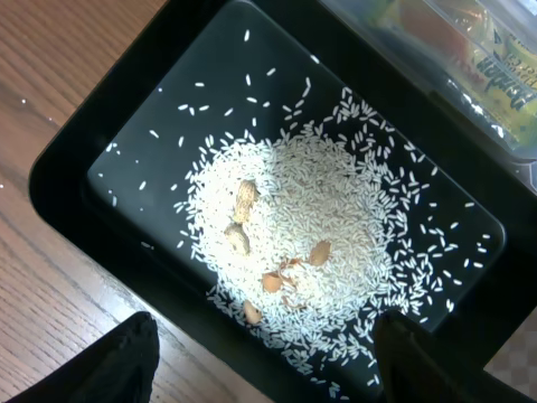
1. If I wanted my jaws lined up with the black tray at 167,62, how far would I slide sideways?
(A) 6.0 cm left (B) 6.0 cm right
A
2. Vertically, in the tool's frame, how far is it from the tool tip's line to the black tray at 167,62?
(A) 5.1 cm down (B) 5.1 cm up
B
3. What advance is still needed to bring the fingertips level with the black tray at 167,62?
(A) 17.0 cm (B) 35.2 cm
A
